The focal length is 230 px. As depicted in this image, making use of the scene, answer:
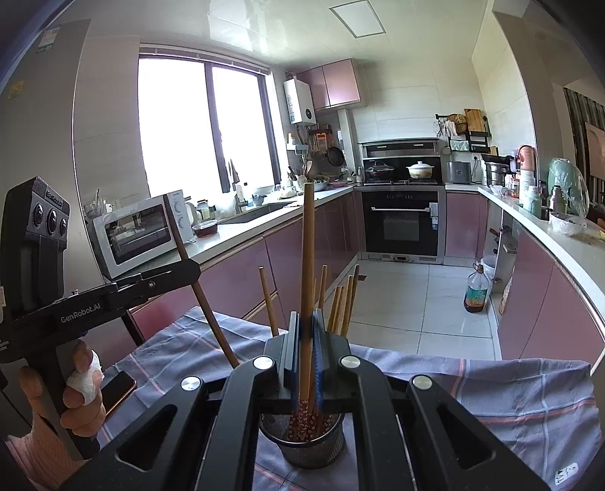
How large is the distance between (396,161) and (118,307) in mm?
2592

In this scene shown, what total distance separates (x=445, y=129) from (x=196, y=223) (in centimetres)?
247.8

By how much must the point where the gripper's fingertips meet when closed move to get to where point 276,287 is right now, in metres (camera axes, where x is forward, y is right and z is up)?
(1.103, -0.151, -0.104)

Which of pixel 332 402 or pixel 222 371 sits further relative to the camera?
pixel 222 371

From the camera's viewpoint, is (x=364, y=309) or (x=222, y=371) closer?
(x=222, y=371)

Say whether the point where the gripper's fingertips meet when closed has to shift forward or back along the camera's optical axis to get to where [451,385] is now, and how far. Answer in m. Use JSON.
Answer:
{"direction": "forward", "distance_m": 0.120}

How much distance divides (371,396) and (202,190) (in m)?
1.75

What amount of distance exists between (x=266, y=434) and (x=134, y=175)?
136.1 centimetres

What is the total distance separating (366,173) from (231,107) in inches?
58.06

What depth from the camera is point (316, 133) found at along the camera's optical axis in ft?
7.89

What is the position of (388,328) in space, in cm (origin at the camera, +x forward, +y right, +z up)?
(141.7, 55.2, -44.0)

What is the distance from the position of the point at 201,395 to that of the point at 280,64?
2786 mm

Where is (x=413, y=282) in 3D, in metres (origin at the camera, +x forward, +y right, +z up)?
(1.845, 0.941, -0.181)

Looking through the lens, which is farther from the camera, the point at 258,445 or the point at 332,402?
the point at 258,445

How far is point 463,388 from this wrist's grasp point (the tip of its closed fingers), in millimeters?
292

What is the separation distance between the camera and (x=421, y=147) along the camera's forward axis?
2029 millimetres

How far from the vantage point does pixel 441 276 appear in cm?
183.3

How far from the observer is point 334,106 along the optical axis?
2.14 m

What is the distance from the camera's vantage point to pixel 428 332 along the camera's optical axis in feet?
4.22

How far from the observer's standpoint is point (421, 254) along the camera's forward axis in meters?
2.09

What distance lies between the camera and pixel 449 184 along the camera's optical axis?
169.8 centimetres

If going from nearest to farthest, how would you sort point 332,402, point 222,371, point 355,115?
point 332,402 < point 222,371 < point 355,115

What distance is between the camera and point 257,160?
80.36 inches

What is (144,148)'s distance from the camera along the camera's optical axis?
1049 millimetres

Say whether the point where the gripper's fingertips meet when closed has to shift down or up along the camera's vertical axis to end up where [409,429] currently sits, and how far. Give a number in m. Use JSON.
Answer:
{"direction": "down", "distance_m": 0.017}

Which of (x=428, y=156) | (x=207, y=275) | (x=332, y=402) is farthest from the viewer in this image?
(x=428, y=156)

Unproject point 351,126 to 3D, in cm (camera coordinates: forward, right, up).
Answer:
(234.7, 55.5, 157.9)
